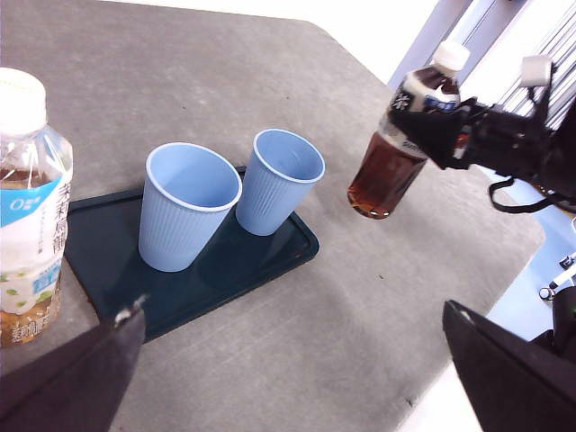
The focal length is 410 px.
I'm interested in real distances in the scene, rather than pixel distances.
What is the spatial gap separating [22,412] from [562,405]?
99 millimetres

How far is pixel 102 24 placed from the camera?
0.664 meters

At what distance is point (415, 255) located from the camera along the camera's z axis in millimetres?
615

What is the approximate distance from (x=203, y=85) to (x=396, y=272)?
426mm

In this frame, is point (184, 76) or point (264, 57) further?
point (264, 57)

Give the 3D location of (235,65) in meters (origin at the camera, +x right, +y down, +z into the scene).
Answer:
(-0.112, -0.284, 0.769)

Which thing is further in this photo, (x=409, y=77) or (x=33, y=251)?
(x=409, y=77)

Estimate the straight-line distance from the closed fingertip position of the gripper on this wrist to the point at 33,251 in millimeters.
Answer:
197

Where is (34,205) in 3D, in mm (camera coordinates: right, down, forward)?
(-137, -6, 217)

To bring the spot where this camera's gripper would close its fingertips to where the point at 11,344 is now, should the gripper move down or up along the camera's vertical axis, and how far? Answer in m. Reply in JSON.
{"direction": "down", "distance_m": 0.066}

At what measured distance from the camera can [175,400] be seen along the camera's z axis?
338 millimetres

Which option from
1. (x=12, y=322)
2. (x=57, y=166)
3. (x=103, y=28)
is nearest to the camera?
(x=57, y=166)

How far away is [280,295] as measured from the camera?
0.455 metres

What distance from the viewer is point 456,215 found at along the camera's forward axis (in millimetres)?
750

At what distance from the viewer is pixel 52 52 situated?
564mm

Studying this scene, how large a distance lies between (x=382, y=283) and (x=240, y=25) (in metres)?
0.663

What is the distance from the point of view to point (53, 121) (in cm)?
48.4

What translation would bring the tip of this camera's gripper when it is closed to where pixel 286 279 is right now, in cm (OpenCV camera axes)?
(-1.0, 4.4, 35.1)

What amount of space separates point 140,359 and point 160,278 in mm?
81

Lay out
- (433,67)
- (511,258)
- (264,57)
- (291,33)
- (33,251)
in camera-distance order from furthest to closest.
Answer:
(291,33)
(264,57)
(511,258)
(433,67)
(33,251)

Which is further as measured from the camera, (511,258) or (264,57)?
(264,57)

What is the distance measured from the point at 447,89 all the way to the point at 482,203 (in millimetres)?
461

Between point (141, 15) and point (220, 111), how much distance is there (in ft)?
0.873

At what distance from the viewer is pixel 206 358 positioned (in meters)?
0.372

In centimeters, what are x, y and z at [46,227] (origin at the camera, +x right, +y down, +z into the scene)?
(-14.3, 0.6, 23.7)

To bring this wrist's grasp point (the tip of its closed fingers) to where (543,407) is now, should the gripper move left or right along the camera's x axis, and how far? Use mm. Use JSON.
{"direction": "right", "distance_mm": 47}

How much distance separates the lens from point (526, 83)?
38.0cm
